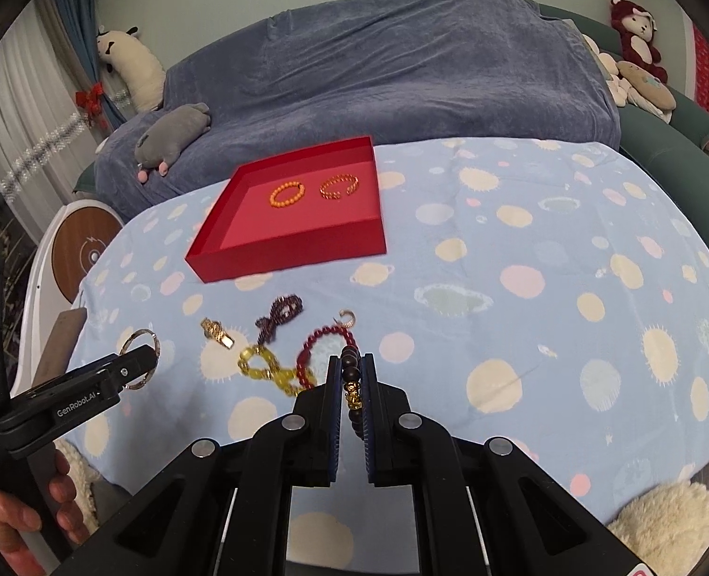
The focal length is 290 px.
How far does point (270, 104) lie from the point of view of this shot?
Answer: 110.6 centimeters from the camera.
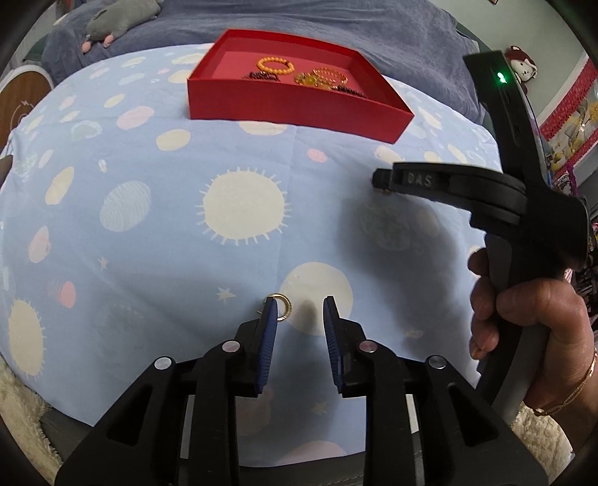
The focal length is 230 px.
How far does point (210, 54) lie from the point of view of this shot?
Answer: 20.0 centimeters from the camera.
